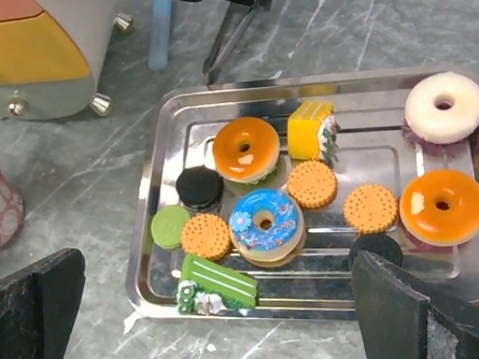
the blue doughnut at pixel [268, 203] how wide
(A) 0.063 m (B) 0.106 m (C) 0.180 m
(A) 0.063 m
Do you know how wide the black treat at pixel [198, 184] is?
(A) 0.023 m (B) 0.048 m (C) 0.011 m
(B) 0.048 m
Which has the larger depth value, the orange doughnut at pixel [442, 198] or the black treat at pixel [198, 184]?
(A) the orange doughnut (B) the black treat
(B) the black treat
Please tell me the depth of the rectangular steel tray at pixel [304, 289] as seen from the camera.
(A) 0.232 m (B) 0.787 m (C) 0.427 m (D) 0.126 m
(C) 0.427 m
